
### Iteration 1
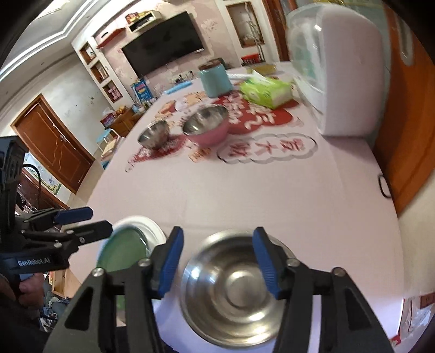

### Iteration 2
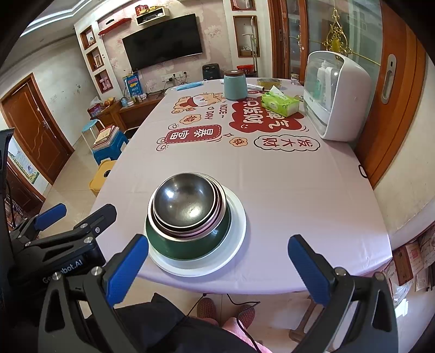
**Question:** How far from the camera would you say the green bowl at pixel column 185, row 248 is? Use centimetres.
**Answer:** 27.6 cm

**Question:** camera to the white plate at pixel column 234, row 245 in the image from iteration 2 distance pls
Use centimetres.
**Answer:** 30.2 cm

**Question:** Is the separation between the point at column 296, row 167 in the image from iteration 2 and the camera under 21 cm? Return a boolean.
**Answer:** false

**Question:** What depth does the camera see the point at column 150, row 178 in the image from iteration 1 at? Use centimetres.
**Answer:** 41.7 cm

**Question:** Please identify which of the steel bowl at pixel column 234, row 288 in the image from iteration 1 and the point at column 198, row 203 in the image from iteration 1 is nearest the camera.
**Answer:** the steel bowl at pixel column 234, row 288 in the image from iteration 1

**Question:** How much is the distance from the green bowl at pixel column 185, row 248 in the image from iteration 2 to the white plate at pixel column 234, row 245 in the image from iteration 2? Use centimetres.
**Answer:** 9.2 cm

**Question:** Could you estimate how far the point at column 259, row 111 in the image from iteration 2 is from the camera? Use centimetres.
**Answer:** 62.4 cm

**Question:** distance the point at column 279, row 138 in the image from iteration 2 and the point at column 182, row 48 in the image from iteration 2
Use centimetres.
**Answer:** 211.8 cm

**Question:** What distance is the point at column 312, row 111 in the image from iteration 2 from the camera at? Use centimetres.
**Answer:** 48.1 cm

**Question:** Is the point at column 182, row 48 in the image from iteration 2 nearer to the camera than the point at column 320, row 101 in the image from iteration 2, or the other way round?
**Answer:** the point at column 320, row 101 in the image from iteration 2

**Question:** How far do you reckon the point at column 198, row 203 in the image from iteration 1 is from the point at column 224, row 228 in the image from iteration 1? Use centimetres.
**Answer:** 7.6 cm

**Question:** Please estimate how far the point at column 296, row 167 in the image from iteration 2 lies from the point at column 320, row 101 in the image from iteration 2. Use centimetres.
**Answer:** 26.3 cm

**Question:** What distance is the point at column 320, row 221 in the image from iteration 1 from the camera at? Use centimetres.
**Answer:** 21.8 cm

